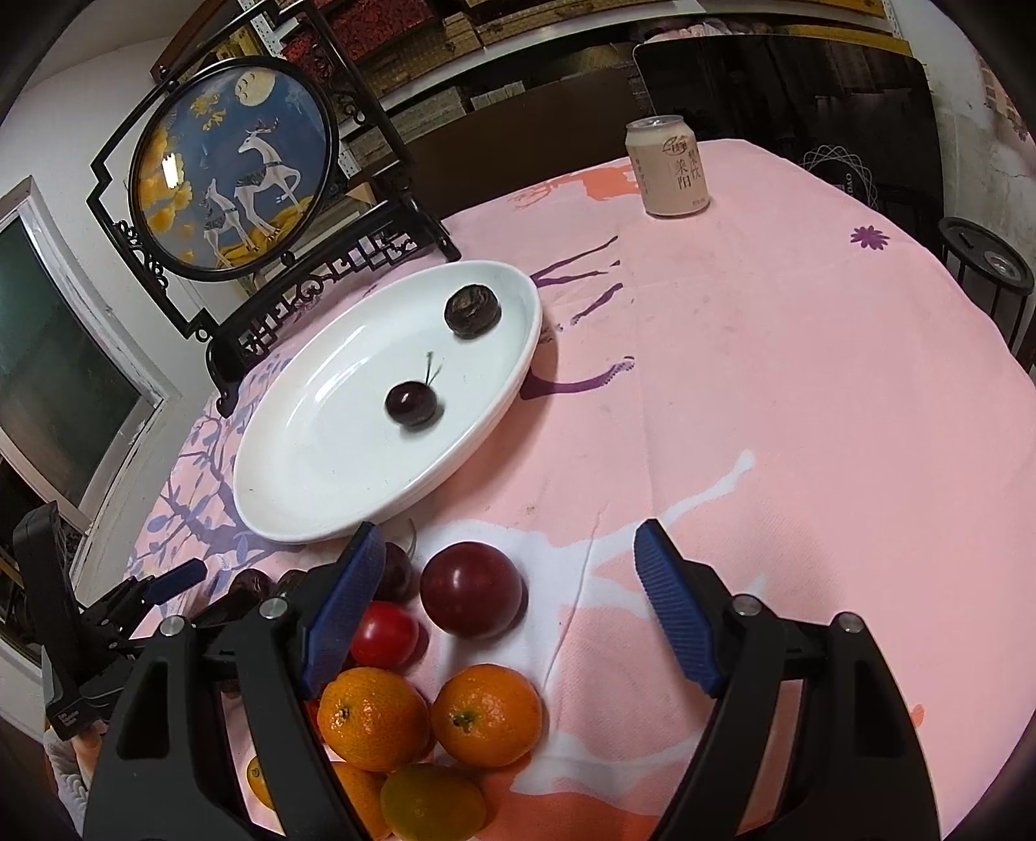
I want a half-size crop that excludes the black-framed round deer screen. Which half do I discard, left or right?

left

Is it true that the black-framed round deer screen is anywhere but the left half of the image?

no

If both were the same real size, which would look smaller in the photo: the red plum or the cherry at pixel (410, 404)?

the cherry

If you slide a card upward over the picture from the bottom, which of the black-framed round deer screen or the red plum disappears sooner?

the red plum

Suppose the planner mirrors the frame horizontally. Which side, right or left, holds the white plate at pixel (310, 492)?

right

